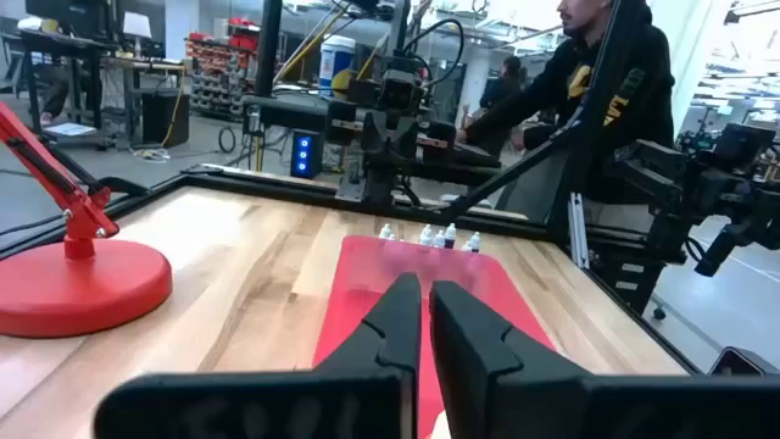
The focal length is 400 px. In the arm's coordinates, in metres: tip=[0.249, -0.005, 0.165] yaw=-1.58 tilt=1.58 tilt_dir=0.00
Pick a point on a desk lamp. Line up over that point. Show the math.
Desk lamp: at (82, 284)
Where the gripper would land: below the picture
Offset right in the picture ≈ -0.265 m
Offset up in the picture ≈ 0.212 m
Picture right, in the arm's axes = (cos(yaw), sin(yaw)) = (cos(-1.58), sin(-1.58)) = (-0.009, -1.000)
Picture up, in the arm's axes = (-sin(yaw), cos(yaw)) = (1.000, -0.009)
Move = offset right · picture right + offset up · picture up = -0.265 · (-0.009, -1.000) + 0.212 · (1.000, -0.009) = (0.214, 0.263) m
Goal = tip + move = (0.249, -0.005) + (0.214, 0.263) = (0.463, 0.258) m
Length of the move = √(0.214² + 0.263²) = 0.339 m
Lined up to begin with (within 0.02 m)? 0.339 ≥ 0.02, so no
